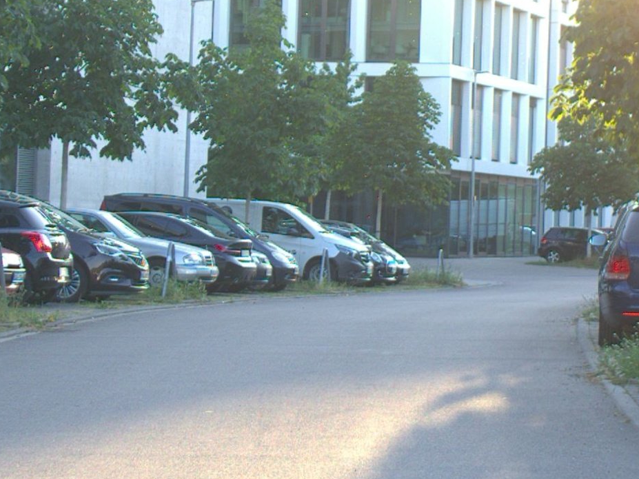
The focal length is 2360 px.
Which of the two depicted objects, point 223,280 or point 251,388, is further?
point 223,280

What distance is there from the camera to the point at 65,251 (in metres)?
31.4

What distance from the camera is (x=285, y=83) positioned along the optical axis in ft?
162

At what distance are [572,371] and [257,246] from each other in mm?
22647

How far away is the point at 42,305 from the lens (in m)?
27.3

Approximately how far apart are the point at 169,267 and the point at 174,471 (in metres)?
22.1

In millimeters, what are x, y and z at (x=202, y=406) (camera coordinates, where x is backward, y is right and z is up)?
(-16183, -801, -1137)

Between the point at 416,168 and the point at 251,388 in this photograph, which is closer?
the point at 251,388

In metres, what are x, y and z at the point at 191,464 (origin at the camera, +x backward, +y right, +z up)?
(-12.91, -0.70, -1.22)

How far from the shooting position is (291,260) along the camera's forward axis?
46785 millimetres

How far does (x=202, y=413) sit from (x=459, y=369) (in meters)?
4.67

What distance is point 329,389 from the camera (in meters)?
17.7

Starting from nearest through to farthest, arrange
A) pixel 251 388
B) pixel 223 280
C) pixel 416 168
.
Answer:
pixel 251 388 < pixel 223 280 < pixel 416 168

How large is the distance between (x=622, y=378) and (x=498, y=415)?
3.17m

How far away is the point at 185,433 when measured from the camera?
1446 centimetres

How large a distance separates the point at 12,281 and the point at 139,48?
1005 cm

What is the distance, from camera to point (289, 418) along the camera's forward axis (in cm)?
1541

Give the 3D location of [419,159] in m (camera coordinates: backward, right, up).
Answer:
(-62.35, 2.63, 2.09)

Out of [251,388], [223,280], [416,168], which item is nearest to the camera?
[251,388]

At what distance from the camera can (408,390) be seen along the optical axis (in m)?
17.6

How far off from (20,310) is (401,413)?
11.5m

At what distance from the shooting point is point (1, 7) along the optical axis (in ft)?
90.7
